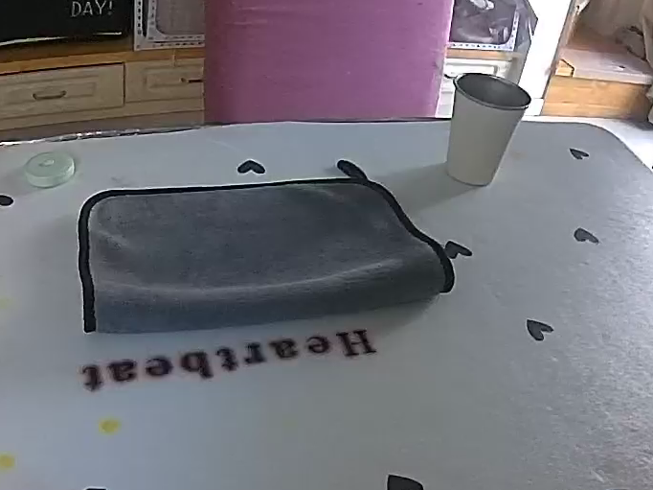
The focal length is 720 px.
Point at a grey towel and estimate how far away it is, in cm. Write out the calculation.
Position in the image: (165, 259)
Endpoints: (79, 266), (428, 237)
Apparent span = √((428 - 79)² + (266 - 237)²) = 350 px
True span ≈ 30.0 cm
Depth = focal length × true span / apparent span = 720 × 30.0 / 350 = 61.7 cm
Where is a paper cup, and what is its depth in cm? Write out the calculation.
Position in the image: (489, 107)
Endpoints: (451, 118), (508, 141)
Apparent span = √((508 - 451)² + (141 - 118)²) = 61 px
True span ≈ 6.4 cm
Depth = focal length × true span / apparent span = 720 × 6.4 / 61 = 75.5 cm
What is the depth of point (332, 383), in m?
0.523
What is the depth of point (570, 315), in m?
0.625
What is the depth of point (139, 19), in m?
2.006
